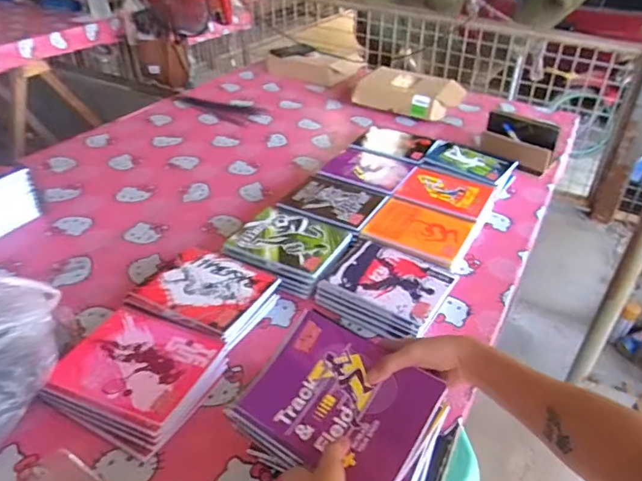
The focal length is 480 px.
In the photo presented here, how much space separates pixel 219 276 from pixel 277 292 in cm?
10.5

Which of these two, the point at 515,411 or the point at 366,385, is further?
the point at 366,385

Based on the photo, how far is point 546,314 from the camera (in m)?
2.059

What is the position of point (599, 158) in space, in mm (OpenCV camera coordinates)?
(1037, -306, 1658)

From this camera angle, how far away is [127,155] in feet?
4.436

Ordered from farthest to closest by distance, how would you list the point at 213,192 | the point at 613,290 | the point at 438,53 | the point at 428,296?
the point at 438,53
the point at 613,290
the point at 213,192
the point at 428,296

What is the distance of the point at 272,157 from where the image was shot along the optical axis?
1.361 metres

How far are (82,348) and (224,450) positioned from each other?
0.277 meters

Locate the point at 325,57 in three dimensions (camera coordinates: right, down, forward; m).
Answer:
(0.024, -0.731, 1.921)

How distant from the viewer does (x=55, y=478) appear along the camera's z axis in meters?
0.650

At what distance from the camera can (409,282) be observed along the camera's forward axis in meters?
0.850

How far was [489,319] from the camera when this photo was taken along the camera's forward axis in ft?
2.740

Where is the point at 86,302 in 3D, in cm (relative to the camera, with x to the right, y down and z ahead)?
(-42.1, 11.3, 92.9)

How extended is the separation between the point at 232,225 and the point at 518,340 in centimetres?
146.6

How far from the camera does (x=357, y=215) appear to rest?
102.7 cm

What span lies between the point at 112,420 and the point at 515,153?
1.137 m

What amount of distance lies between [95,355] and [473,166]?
3.043ft

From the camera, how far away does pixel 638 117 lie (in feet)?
5.009

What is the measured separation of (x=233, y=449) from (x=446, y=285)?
43.8cm

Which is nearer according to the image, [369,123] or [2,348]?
[2,348]

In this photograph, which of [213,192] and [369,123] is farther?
[369,123]

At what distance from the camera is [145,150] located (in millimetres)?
1407

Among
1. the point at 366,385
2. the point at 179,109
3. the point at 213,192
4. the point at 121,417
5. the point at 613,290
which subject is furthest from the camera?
the point at 179,109
